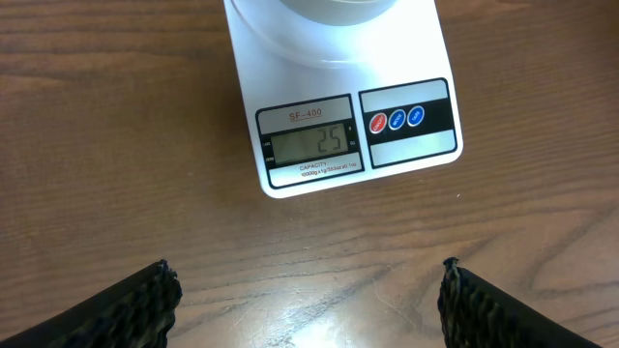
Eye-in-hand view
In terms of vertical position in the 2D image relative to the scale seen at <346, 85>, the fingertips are further down.
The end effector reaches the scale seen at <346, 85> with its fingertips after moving 2.5cm to the right, 3.1cm up and 15.4cm forward.
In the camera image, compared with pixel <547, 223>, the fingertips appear lower.
